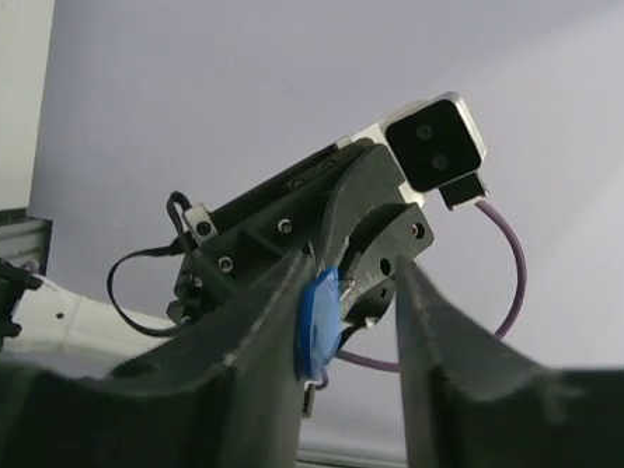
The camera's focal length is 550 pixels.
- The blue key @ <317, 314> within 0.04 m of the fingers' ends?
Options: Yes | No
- Yes
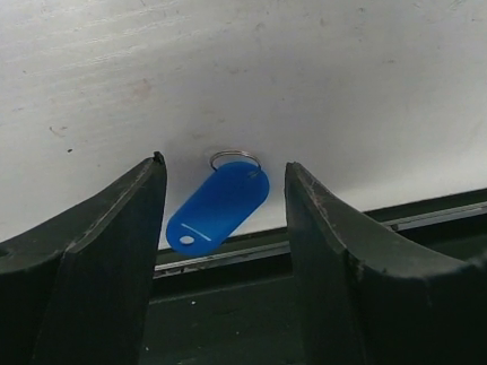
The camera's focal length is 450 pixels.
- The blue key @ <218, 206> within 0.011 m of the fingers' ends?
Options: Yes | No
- No
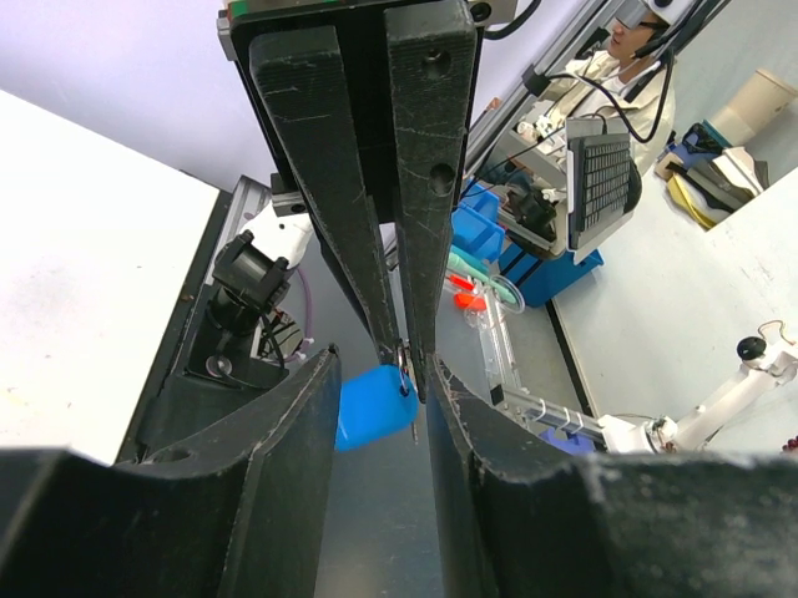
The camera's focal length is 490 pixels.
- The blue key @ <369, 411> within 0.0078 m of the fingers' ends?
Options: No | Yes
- No
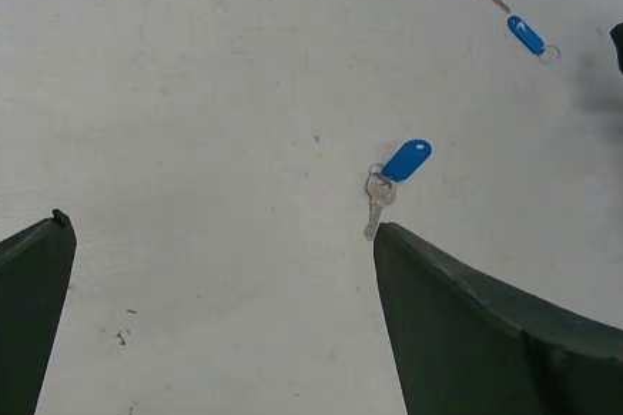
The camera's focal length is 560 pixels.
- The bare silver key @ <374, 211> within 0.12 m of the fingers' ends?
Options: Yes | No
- No
